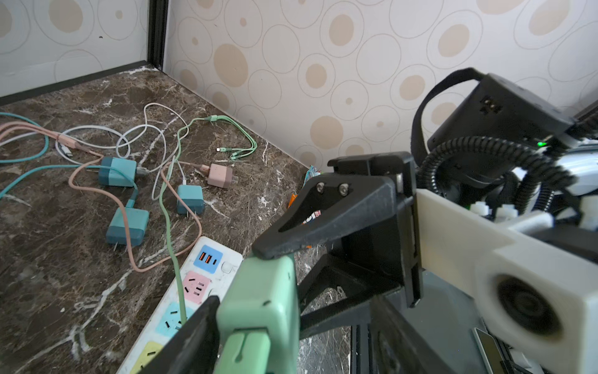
<question>Is the claim 'the long white power strip at (208, 269) is not on the left side of the photo' correct?</question>
<answer>no</answer>
<question>To place a cup beside the long white power strip at (208, 269) on the side away from the teal plug at (109, 177), should it go right or left of the long white power strip at (208, 269) in the image?</question>
<answer>right</answer>
<question>Would panning the wrist camera slightly left bring the teal plug at (109, 177) nearer the image centre?</question>
<answer>yes</answer>
